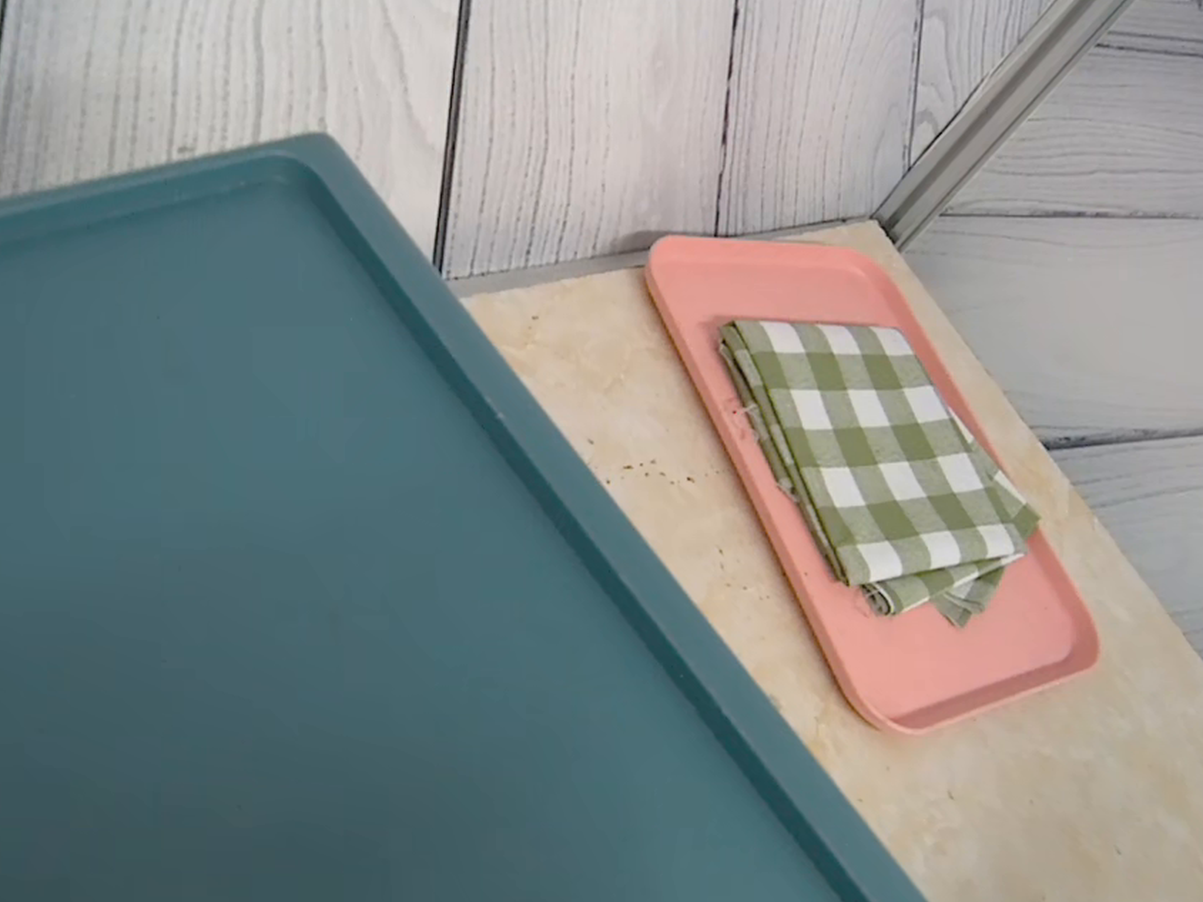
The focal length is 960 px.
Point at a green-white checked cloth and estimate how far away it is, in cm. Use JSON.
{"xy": [912, 506], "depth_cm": 55.1}
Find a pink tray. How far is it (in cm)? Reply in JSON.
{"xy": [922, 671], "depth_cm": 51.1}
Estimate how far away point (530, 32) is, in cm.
41.6
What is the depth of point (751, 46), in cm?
50.7
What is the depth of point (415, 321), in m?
0.162
